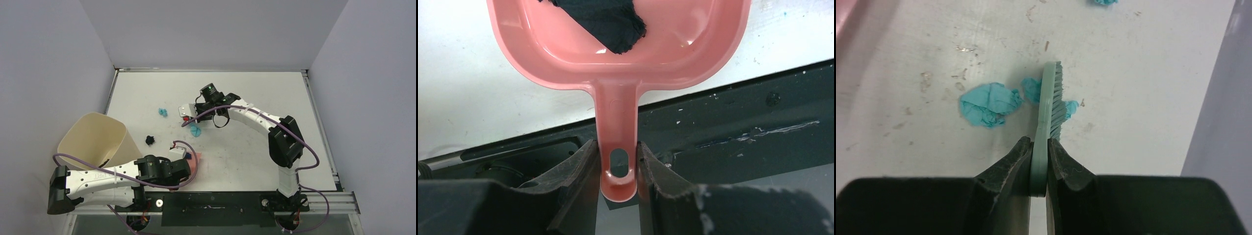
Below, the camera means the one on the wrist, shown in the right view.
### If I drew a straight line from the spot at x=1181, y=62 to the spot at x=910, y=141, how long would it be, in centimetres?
They're about 42 centimetres apart.

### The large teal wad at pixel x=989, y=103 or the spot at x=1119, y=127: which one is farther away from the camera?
I'd go with the spot at x=1119, y=127.

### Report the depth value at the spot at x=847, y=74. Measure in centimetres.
Depth: 19 centimetres.

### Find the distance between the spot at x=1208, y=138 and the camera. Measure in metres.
The camera is 0.42 metres from the spot at x=1208, y=138.

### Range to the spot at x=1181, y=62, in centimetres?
Roughly 36 centimetres.

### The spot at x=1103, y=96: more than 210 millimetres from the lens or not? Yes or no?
yes

